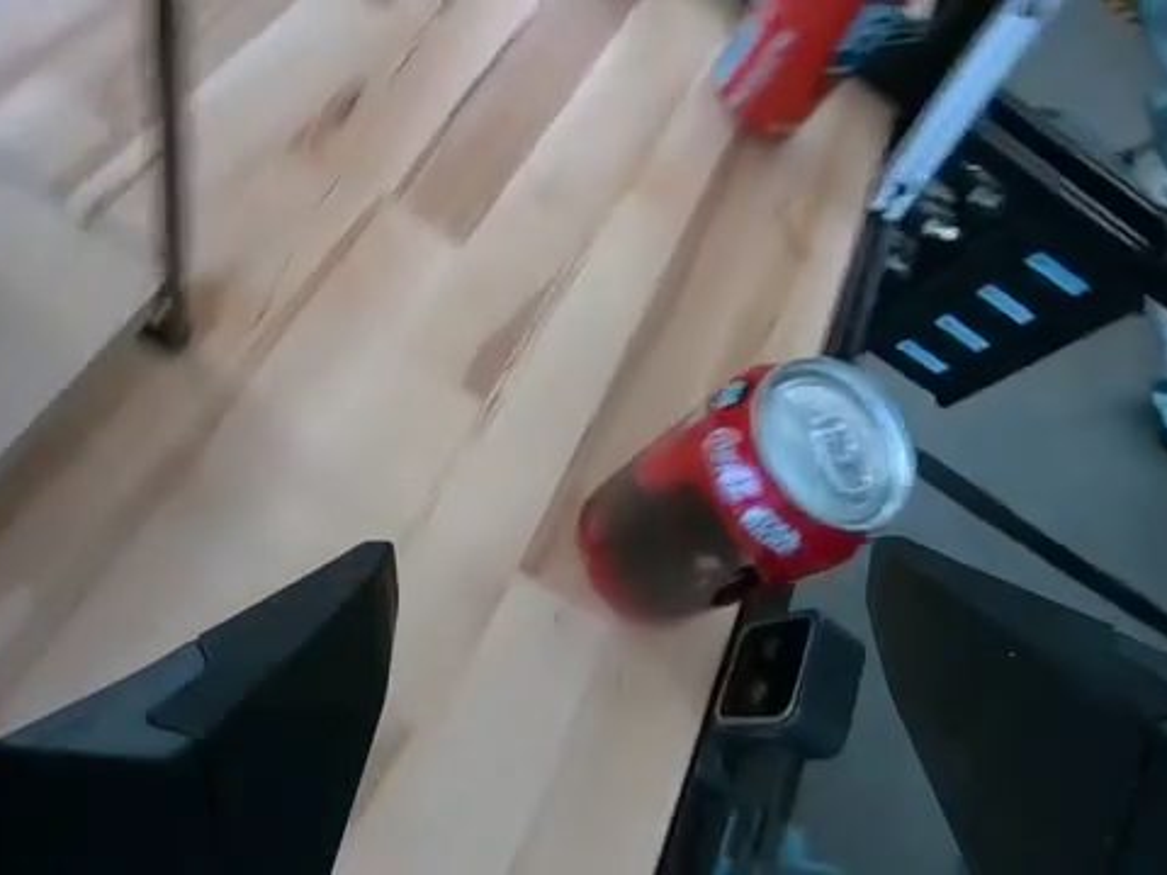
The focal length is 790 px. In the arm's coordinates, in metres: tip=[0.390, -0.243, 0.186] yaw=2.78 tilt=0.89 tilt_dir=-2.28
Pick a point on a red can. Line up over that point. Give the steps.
Red can: pixel (752, 497)
Where the gripper would land: (372, 736)
Gap right in the picture ≈ 0.080 m
Gap up in the picture ≈ 0.056 m
Picture right, in the arm's axes = (cos(yaw), sin(yaw)) = (cos(2.78), sin(2.78)) = (-0.935, 0.354)
Picture up, in the arm's axes = (-sin(yaw), cos(yaw)) = (-0.354, -0.935)
Move = gap right × picture right + gap up × picture up = 0.080 × (-0.935, 0.354) + 0.056 × (-0.354, -0.935) = (-0.095, -0.024) m
Goal = tip + move = (0.390, -0.243) + (-0.095, -0.024) = (0.295, -0.267) m
Distance to move = √((-0.095)² + (-0.024)²) = 0.098 m
Already lined up (within 0.02 m)? 0.098 ≥ 0.02, so no
